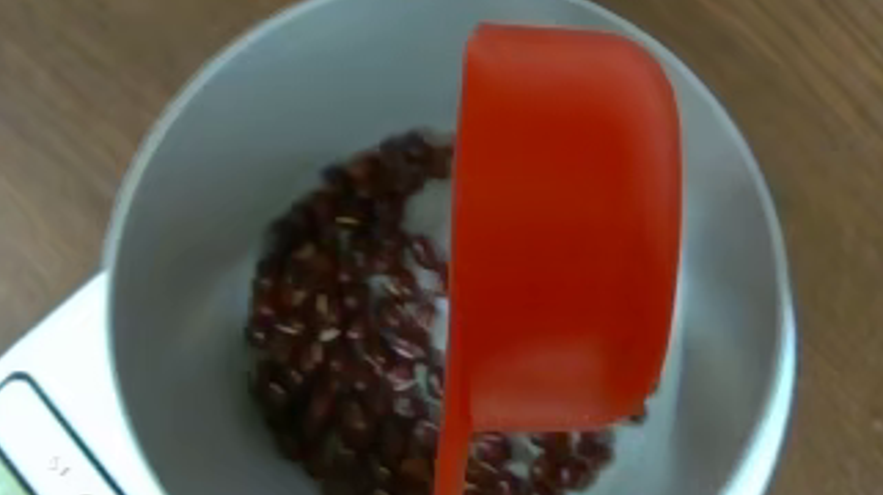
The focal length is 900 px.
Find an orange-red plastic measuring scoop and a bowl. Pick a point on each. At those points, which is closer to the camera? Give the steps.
Orange-red plastic measuring scoop: pixel (568, 125), depth ≈ 10.5 cm
Bowl: pixel (336, 75), depth ≈ 18.3 cm
Comparison: 10.5 < 18.3
Answer: orange-red plastic measuring scoop
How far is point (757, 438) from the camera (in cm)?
15.2
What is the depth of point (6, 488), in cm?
21.9
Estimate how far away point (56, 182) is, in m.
0.25
